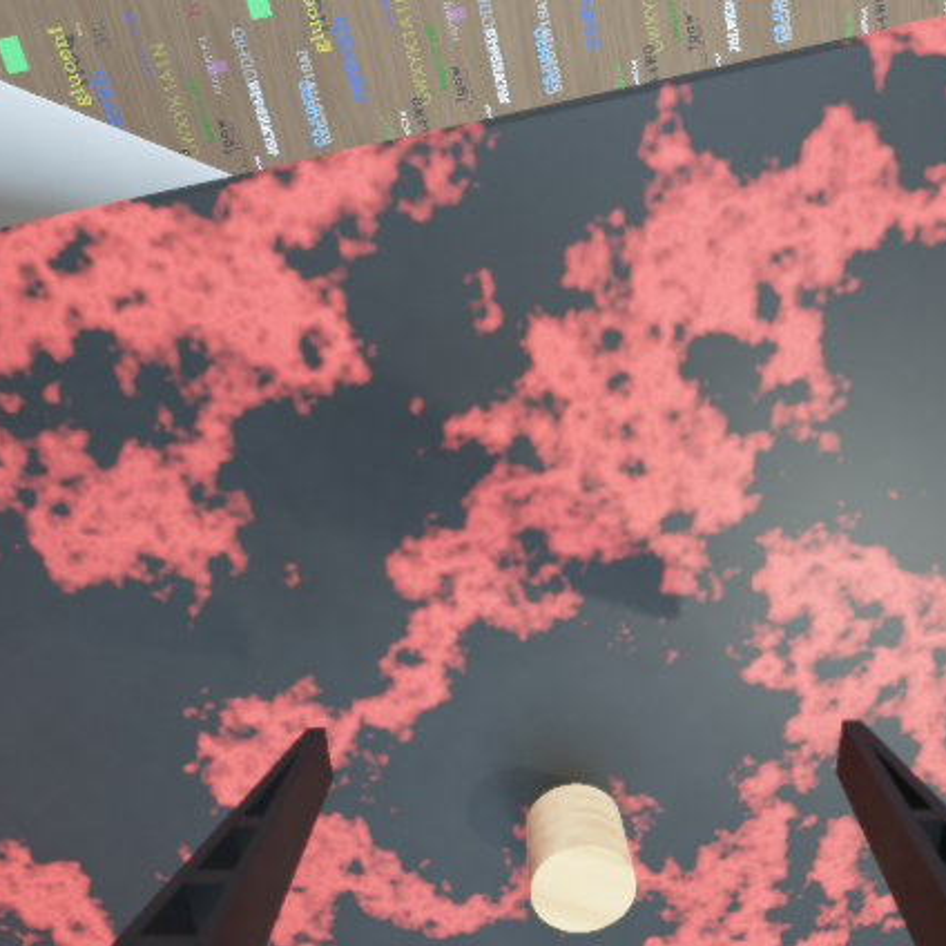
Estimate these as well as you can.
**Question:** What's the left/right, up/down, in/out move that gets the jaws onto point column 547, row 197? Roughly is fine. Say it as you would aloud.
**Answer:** Left one centimetre; up ten centimetres; forward four centimetres.

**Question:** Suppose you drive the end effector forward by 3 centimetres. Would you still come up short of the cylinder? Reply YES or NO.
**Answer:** NO.

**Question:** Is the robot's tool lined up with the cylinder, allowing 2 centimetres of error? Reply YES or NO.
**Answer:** NO.

